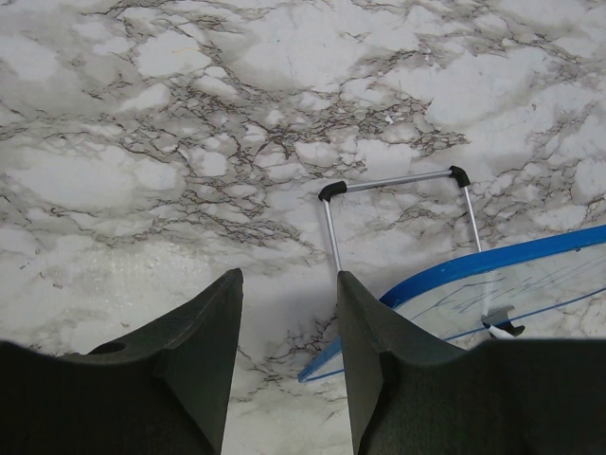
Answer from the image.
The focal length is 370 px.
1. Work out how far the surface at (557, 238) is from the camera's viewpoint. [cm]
The camera is 11.5 centimetres from the surface at (557, 238).
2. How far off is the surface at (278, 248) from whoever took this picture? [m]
The camera is 0.307 metres from the surface at (278, 248).
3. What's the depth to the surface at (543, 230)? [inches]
Its depth is about 15.2 inches.
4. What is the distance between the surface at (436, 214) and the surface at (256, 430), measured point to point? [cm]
24.5 centimetres or so.
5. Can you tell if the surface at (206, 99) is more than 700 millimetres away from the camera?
No
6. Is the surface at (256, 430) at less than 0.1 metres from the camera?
No
